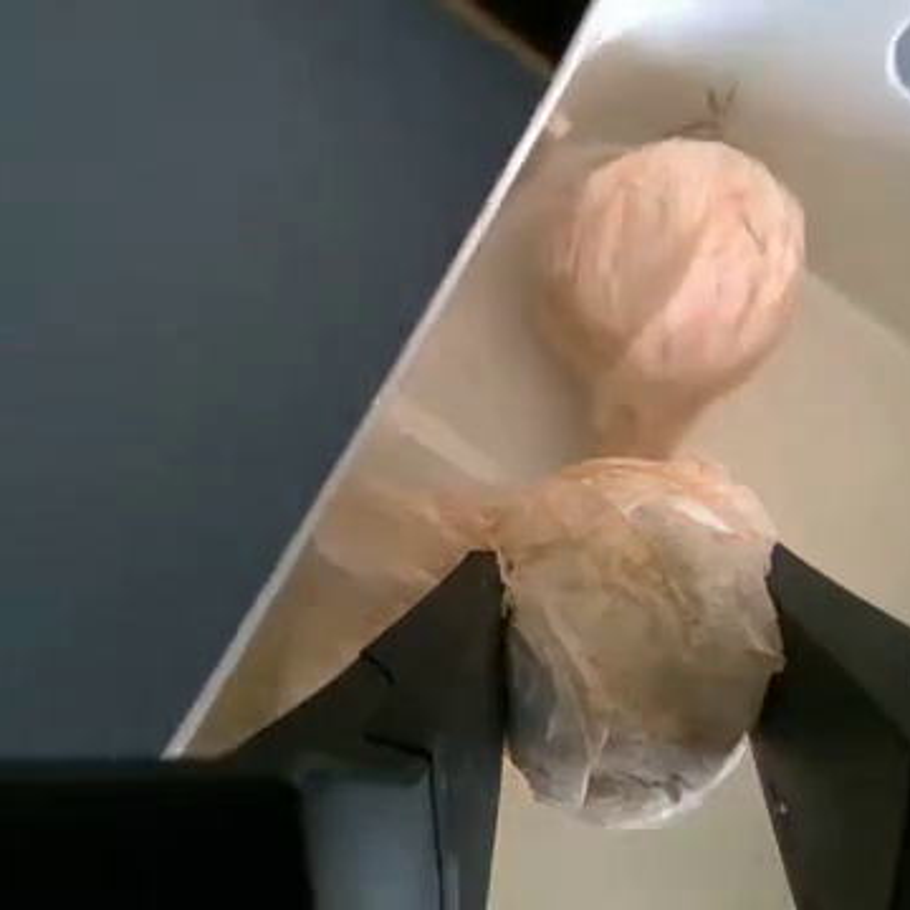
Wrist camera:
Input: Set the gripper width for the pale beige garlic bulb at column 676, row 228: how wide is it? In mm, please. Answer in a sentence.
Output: The span of the pale beige garlic bulb at column 676, row 228 from edge to edge is 44 mm.
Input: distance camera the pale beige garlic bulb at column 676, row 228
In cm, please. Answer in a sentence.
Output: The pale beige garlic bulb at column 676, row 228 lies at roughly 12.8 cm from the camera.
